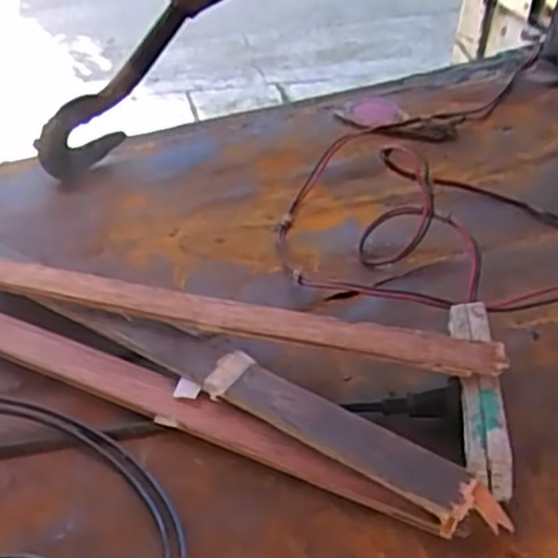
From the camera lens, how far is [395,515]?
462 millimetres

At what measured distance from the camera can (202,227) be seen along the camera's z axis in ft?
2.322

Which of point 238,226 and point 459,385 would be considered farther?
point 238,226

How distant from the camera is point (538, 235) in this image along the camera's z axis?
2.286ft

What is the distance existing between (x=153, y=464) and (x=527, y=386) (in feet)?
0.887

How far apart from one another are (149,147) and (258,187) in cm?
13.5

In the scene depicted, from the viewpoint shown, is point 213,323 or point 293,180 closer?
point 213,323

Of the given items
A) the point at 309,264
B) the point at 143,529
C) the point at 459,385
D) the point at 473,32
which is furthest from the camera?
the point at 473,32

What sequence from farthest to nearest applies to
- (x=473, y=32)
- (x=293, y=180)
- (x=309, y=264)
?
(x=473, y=32), (x=293, y=180), (x=309, y=264)

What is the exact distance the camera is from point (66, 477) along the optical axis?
1.585 ft

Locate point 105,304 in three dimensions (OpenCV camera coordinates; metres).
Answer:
(-0.130, 0.019, 0.557)

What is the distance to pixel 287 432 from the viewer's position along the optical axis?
0.490 m

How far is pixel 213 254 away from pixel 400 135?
0.834 ft

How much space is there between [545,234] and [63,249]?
0.428 meters

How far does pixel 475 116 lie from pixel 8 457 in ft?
2.037

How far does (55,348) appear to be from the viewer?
55.0cm

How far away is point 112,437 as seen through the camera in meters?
0.503

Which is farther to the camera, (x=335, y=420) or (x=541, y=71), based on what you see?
(x=541, y=71)

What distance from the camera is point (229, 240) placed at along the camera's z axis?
0.698m

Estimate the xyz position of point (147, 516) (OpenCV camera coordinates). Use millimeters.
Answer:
(-84, 151, 463)

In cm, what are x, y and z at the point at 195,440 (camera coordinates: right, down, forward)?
(-5.6, 10.9, 50.0)

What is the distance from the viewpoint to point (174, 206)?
0.727 meters

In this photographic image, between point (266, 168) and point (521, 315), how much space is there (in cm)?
29.6
